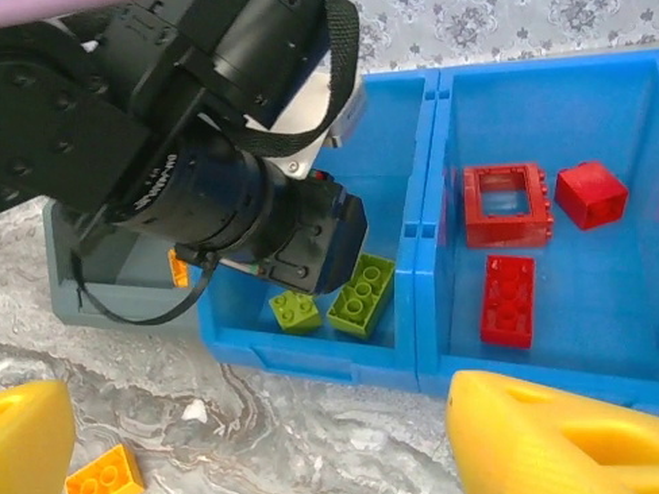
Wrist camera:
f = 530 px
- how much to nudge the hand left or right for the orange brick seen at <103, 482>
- 10.6 centimeters to the left, roughly.
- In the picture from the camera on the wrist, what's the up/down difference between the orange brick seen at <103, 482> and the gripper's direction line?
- Offset is 26.4 centimeters down.
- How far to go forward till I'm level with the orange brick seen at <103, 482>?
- 17.9 centimeters ahead.
